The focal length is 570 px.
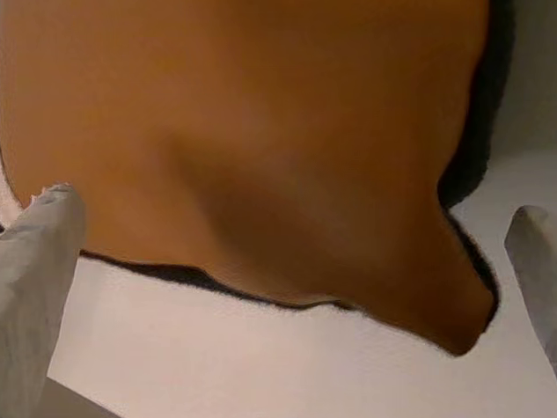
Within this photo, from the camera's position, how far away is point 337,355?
0.203 meters

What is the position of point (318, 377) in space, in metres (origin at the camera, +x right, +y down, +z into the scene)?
(0.015, 0.062, 0.206)

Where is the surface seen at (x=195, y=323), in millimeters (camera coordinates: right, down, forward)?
(-40, 54, 266)

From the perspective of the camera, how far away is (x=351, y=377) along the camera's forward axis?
19.6cm

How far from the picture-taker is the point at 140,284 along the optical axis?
12.26 inches

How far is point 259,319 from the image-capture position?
9.33 inches

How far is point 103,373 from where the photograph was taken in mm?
309

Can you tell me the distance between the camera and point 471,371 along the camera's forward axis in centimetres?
16.8

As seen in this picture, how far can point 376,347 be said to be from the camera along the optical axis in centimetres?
19.3

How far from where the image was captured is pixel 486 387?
0.163 metres

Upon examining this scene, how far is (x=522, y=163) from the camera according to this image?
17.5cm
